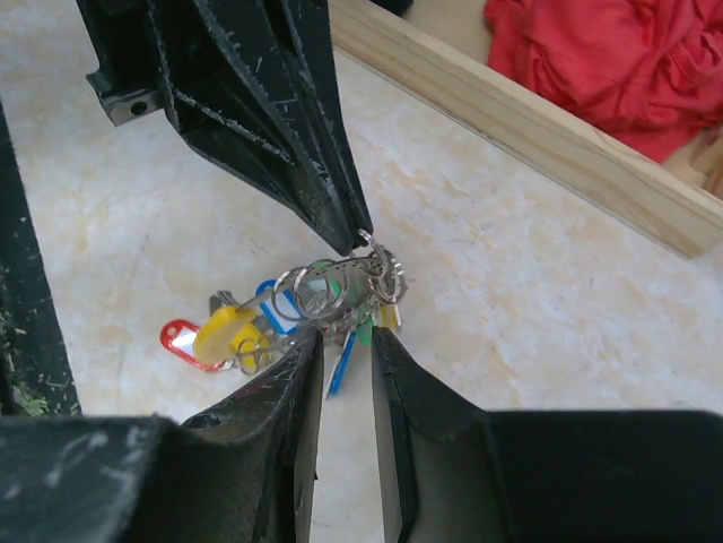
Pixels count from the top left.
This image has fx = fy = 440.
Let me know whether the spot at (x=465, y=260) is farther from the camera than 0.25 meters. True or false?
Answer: true
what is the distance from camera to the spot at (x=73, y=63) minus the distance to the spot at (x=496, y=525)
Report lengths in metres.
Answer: 0.344 meters
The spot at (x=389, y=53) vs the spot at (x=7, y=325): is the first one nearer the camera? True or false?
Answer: false
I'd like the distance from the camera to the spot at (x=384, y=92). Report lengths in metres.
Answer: 0.404 meters
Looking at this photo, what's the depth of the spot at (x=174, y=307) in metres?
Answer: 0.303 meters
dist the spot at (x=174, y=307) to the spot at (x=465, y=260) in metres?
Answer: 0.214 meters
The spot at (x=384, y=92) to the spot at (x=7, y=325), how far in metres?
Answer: 0.349 meters
